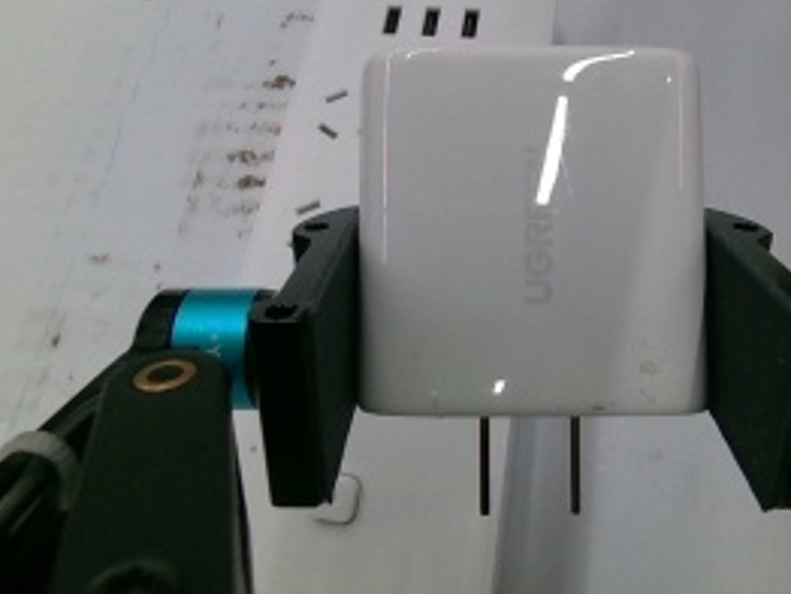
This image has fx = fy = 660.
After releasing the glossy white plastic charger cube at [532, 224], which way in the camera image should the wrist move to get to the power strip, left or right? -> left
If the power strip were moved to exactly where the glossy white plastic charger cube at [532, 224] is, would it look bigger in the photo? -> yes
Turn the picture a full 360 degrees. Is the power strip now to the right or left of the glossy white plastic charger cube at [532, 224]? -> left
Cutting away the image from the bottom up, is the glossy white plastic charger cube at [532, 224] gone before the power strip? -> no
